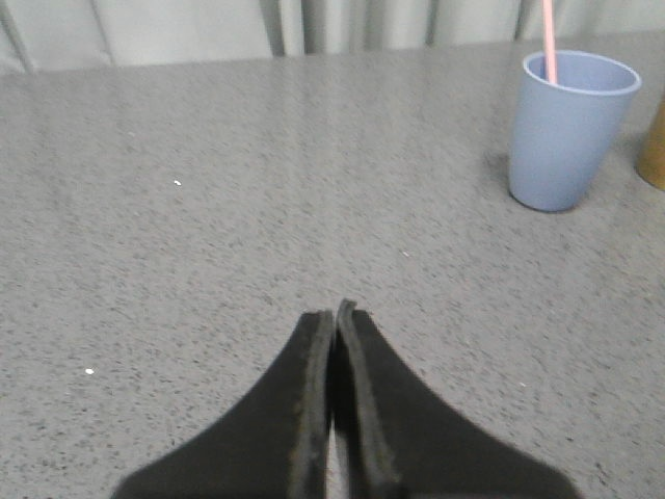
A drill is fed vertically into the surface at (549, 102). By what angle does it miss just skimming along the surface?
6 degrees.
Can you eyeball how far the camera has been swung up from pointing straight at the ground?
49 degrees.
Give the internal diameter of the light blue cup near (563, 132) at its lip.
7.2cm.
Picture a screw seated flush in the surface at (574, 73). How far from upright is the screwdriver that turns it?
84 degrees.
